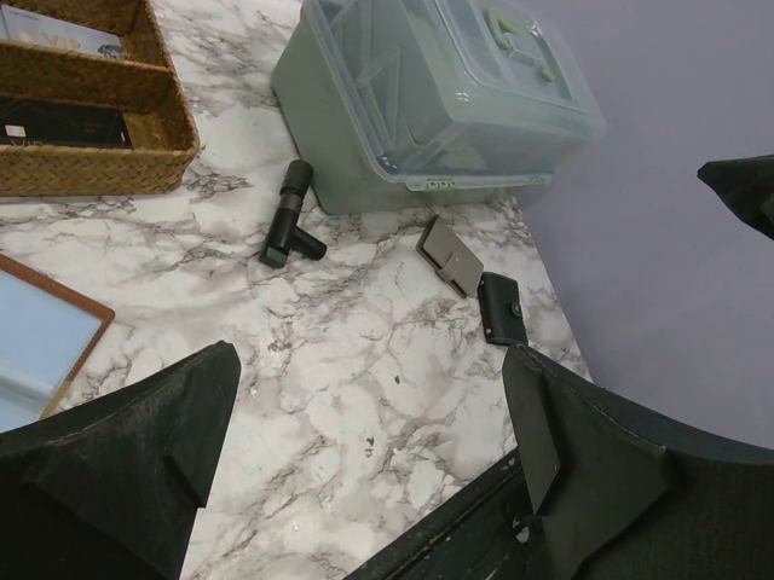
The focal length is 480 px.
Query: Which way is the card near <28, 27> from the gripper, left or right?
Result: left
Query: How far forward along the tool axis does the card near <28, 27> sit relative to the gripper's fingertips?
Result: 32.9 centimetres
